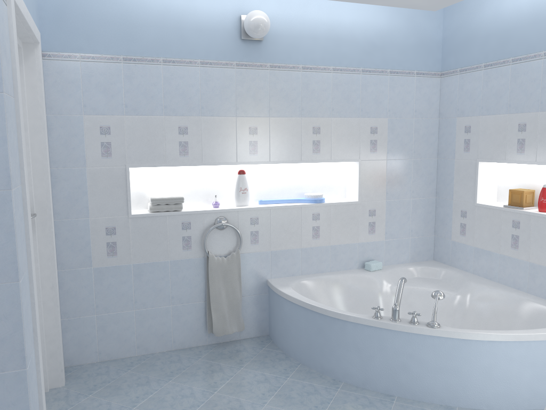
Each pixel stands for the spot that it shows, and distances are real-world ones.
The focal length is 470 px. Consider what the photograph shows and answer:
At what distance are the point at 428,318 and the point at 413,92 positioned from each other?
1.80 metres

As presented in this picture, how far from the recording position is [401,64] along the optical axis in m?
3.79

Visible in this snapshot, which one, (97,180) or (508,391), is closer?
(508,391)

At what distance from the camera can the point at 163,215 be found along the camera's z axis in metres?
3.27

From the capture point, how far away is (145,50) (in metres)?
3.11

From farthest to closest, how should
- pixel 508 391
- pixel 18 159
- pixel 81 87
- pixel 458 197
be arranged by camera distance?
1. pixel 458 197
2. pixel 81 87
3. pixel 508 391
4. pixel 18 159

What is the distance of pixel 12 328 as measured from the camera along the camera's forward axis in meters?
1.72

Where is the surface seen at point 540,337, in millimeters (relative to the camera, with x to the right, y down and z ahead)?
(1457, 721, 2572)

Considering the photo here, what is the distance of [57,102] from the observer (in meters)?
2.96

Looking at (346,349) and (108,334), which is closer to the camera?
(346,349)

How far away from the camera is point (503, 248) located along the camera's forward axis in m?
3.41

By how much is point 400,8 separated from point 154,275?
2767 mm

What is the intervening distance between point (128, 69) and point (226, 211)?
116 centimetres

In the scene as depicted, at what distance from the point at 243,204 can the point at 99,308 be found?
124 cm

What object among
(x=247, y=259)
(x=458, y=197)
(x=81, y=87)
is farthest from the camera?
(x=458, y=197)

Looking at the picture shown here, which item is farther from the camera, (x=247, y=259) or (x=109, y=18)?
(x=247, y=259)

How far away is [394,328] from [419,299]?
1.02 metres

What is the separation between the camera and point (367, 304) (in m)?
3.66

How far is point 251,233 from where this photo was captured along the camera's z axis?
352cm

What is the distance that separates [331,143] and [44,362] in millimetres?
2454

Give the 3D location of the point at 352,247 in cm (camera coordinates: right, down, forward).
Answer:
(64, 35, 384)

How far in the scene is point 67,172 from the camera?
9.95ft

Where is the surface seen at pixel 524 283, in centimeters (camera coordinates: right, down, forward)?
(173, 54, 325)
